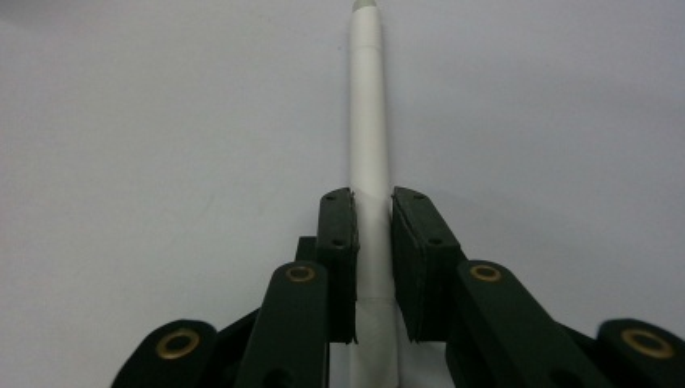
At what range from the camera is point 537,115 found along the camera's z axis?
126mm

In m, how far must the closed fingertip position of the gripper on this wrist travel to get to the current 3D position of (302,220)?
0.023

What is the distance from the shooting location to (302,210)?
119 mm

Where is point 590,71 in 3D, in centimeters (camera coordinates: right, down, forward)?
(9.4, -4.6, 13.2)

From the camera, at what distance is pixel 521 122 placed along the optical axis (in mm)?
126

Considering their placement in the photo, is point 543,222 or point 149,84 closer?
point 543,222

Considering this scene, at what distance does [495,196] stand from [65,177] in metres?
0.155

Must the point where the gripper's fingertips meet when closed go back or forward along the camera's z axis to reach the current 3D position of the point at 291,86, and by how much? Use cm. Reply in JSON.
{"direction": "forward", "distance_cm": 2.8}

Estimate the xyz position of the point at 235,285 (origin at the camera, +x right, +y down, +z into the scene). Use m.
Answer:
(-0.034, 0.029, 0.111)

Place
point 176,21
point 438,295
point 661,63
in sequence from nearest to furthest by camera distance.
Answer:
point 438,295, point 661,63, point 176,21

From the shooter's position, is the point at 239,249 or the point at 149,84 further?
the point at 149,84

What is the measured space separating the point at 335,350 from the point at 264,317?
0.035m

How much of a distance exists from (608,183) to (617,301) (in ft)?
0.125

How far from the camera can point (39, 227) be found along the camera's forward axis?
0.405 feet

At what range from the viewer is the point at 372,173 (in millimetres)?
94

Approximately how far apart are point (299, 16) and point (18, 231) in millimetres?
136

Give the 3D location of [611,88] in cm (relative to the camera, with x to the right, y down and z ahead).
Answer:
(10.0, -3.9, 12.9)

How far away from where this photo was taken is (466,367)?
0.065 metres

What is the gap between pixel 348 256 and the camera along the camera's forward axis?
0.072 metres

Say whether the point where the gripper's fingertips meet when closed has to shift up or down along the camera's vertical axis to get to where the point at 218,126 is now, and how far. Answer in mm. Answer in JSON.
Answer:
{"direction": "up", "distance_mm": 32}

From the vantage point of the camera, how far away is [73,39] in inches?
6.30

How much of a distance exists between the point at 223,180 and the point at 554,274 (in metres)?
0.112

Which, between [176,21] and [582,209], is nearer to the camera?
[582,209]

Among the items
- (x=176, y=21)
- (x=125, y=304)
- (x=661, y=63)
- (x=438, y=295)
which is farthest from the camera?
(x=176, y=21)

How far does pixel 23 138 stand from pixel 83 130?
0.024 m

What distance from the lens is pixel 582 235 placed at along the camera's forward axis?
109 mm

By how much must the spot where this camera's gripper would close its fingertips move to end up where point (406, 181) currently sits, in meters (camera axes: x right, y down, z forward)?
(0.013, -0.011, 0.008)
